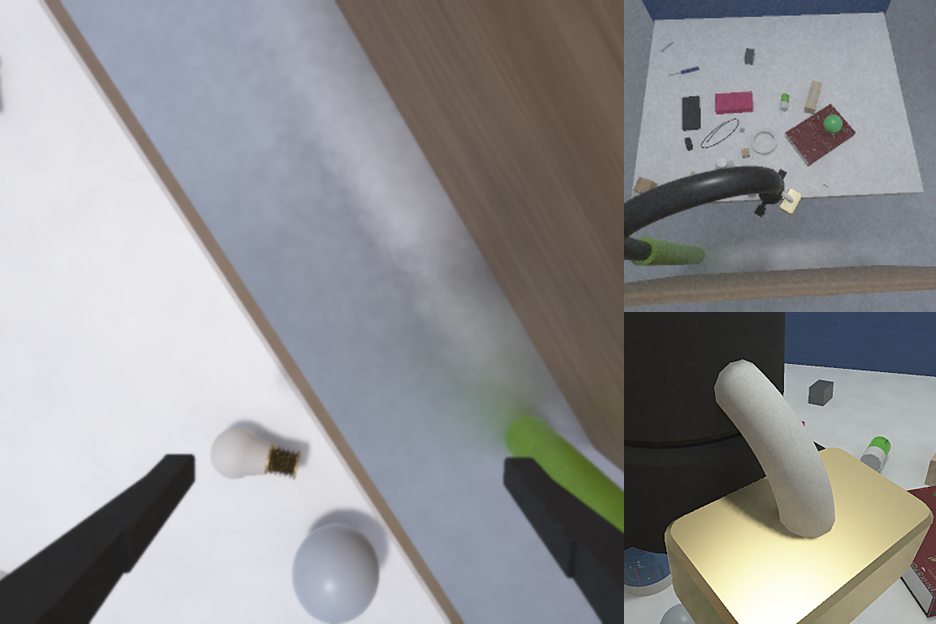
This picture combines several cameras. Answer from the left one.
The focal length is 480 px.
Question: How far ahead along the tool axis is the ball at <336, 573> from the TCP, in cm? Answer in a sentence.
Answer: The axial distance from the jaws to the ball at <336, 573> is 5.5 cm.

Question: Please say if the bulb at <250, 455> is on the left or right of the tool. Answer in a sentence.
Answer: With the gripper as reference, the bulb at <250, 455> sits to the left.

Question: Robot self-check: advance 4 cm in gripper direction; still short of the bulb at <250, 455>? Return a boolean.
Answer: true

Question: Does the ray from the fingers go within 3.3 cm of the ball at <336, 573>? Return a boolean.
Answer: false

